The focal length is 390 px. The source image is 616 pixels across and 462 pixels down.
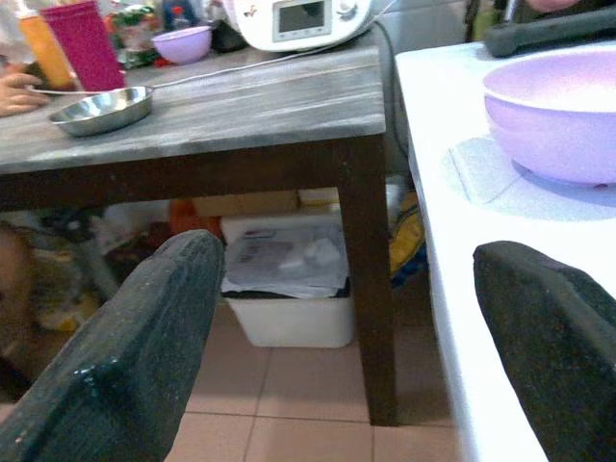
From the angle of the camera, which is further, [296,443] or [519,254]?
[296,443]

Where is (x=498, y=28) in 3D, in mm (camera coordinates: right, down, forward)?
(269, -282, 560)

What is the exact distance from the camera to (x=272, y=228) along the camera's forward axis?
107.9cm

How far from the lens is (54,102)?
807 mm

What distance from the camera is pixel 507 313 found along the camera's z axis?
86 mm

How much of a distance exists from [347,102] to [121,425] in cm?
46.4

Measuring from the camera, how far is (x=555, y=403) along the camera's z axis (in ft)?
0.229

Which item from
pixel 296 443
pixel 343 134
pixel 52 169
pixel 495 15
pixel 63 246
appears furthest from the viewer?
pixel 63 246

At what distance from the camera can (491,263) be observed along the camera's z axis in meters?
0.094

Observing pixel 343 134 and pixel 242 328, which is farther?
pixel 242 328

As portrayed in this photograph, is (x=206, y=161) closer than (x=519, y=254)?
No

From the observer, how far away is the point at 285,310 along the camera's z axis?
959 millimetres

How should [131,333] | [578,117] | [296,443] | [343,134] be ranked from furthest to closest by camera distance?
1. [296,443]
2. [343,134]
3. [578,117]
4. [131,333]

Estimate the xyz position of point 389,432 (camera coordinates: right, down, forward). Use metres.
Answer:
(0.171, 0.441, 0.841)

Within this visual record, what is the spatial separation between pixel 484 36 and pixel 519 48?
5.1 centimetres

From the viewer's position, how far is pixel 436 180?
300mm

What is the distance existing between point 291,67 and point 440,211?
0.520m

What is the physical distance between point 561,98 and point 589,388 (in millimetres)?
316

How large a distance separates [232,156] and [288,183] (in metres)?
0.079

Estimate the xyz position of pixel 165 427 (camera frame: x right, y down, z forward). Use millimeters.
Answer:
(-25, 35, 68)

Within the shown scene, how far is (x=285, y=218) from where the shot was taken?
41.88 inches

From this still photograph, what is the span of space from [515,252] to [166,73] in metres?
0.913

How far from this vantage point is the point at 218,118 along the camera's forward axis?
511mm
